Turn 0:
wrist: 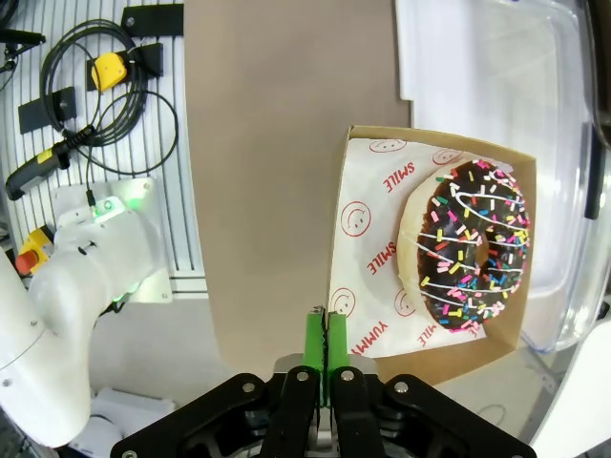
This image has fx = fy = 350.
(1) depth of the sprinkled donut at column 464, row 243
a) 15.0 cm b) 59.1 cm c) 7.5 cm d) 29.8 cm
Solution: a) 15.0 cm
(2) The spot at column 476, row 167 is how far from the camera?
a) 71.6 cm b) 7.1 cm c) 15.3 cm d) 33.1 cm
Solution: c) 15.3 cm
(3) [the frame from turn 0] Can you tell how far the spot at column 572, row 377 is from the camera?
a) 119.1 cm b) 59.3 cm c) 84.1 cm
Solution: b) 59.3 cm
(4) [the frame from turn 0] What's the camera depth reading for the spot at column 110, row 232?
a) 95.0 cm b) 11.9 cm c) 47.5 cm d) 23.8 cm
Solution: c) 47.5 cm
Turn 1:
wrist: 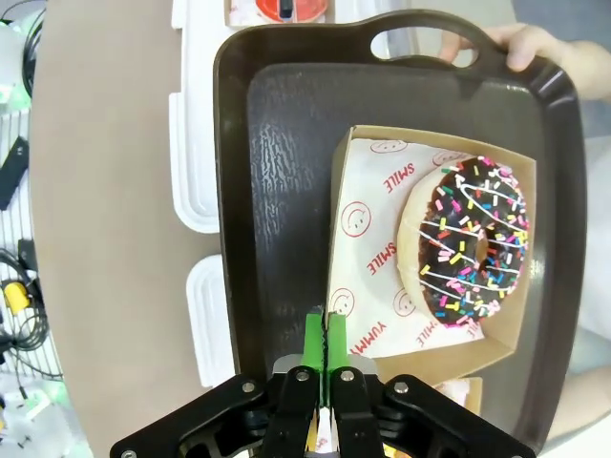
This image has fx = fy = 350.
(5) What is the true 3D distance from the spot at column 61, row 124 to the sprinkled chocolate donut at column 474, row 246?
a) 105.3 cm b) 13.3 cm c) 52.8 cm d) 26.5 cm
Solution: c) 52.8 cm
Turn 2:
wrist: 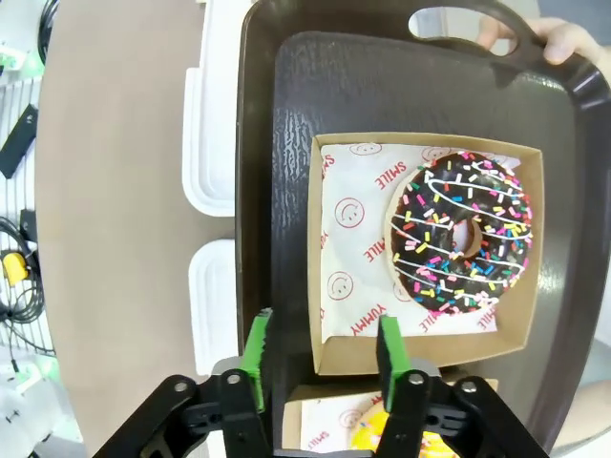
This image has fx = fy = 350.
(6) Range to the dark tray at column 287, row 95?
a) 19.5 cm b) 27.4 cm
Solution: a) 19.5 cm
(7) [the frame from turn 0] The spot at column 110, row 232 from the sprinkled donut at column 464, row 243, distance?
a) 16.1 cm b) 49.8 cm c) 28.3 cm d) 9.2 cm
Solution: b) 49.8 cm
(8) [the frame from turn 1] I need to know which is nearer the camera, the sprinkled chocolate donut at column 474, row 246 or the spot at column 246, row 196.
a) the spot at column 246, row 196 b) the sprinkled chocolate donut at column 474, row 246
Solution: b) the sprinkled chocolate donut at column 474, row 246
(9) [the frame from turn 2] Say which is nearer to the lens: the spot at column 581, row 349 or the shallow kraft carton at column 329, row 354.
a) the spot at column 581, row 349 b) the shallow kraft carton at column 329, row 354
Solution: b) the shallow kraft carton at column 329, row 354
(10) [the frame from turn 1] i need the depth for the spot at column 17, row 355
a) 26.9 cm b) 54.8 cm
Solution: b) 54.8 cm
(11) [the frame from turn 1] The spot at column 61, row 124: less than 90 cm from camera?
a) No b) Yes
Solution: b) Yes
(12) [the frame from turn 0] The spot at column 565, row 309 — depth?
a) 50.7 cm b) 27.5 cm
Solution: b) 27.5 cm
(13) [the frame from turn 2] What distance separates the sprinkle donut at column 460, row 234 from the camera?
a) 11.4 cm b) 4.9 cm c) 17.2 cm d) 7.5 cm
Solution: c) 17.2 cm
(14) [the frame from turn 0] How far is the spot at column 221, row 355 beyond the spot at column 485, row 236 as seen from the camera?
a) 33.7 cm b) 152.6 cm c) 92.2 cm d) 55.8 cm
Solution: a) 33.7 cm
